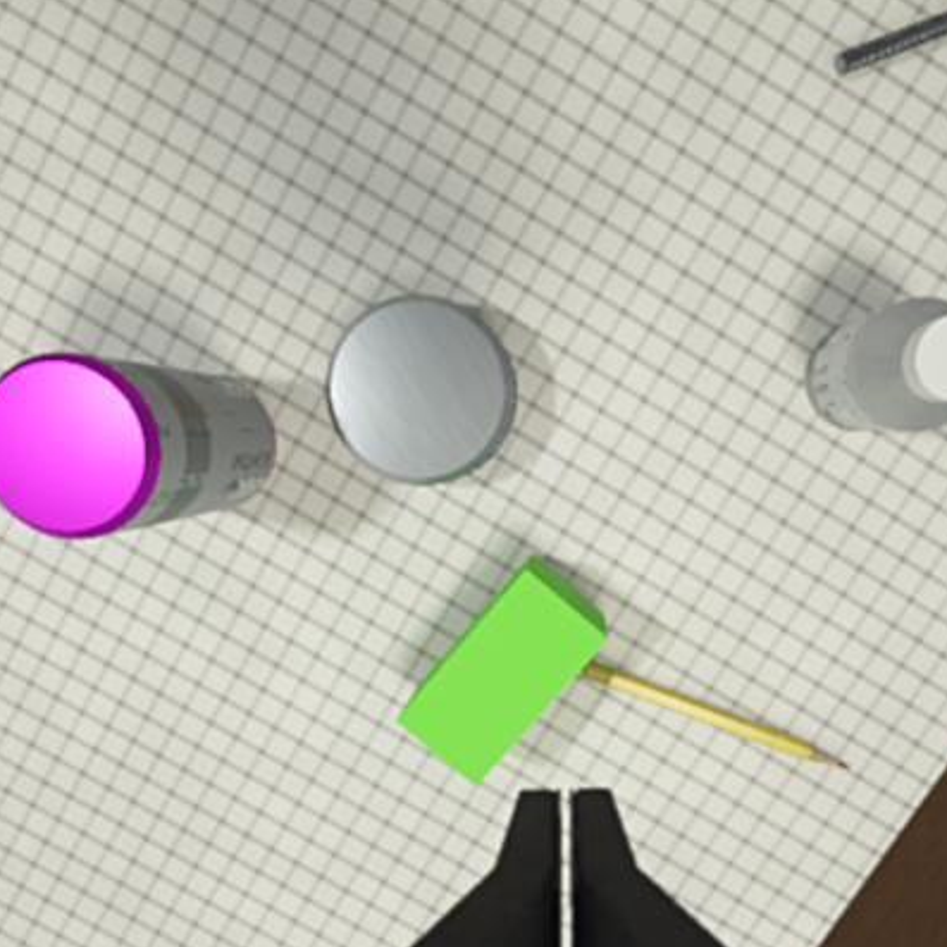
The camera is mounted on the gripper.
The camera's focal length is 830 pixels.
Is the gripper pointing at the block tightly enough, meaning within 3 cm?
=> No.
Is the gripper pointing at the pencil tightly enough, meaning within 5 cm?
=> No.
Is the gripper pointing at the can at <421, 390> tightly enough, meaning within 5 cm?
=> No.
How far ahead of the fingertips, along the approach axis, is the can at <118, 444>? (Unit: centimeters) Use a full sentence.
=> To be level with the can at <118, 444>, the gripper must still advance 17.9 cm.
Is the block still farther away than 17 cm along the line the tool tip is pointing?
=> Yes.
